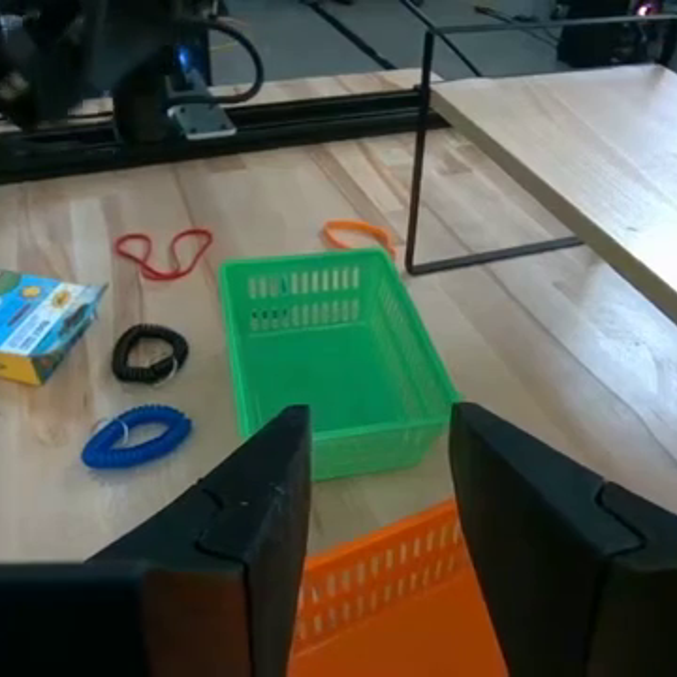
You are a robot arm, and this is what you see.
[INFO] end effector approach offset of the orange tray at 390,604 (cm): 13
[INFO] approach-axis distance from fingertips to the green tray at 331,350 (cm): 29
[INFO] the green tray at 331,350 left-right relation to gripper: left
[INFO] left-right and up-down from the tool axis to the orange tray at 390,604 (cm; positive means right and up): [1, -16]
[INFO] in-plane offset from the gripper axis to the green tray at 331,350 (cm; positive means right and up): [-1, -10]
